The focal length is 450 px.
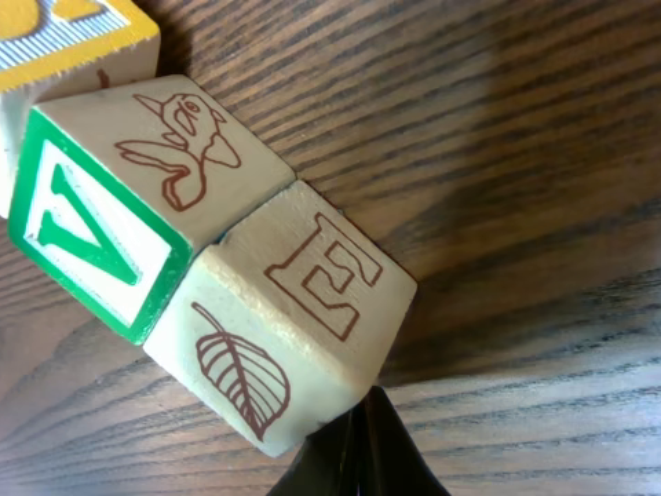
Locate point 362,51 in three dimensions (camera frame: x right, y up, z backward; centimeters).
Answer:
(0.5, 3.1, -7.1)

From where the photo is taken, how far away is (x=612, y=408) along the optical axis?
0.082m

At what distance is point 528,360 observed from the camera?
84 mm

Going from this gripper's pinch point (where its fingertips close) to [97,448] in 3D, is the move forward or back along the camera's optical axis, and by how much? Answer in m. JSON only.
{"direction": "forward", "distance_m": 0.092}

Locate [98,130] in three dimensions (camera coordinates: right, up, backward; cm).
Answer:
(-3.3, 1.7, -6.5)

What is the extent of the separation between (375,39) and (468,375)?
0.067 meters

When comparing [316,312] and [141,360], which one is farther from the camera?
[141,360]

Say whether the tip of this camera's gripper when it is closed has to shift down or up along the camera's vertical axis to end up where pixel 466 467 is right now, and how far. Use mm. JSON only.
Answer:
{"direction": "down", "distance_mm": 18}

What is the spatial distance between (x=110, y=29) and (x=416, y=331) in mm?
77

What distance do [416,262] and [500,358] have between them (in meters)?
0.026

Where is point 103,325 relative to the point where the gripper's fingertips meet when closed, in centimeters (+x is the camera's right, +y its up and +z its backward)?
(-7.4, 1.1, -4.5)

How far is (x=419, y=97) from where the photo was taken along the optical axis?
0.230 ft

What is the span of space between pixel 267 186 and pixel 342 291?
0.022 m

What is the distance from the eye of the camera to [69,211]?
69 mm

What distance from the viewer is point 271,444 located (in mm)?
77

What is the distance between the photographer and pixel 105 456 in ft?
0.616

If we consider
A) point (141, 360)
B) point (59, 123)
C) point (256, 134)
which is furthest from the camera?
point (141, 360)

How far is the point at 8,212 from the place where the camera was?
74 millimetres

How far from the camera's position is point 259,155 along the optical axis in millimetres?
82

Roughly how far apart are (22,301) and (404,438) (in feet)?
0.465

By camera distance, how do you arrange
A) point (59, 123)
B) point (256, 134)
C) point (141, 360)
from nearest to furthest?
point (59, 123) → point (256, 134) → point (141, 360)

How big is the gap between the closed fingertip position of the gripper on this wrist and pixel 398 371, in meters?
0.013

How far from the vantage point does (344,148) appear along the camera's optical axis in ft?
0.261

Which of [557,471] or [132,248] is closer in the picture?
[132,248]

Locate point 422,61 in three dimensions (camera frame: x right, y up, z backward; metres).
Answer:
(0.014, 0.029, -0.068)

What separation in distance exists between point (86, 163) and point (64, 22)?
0.024 m
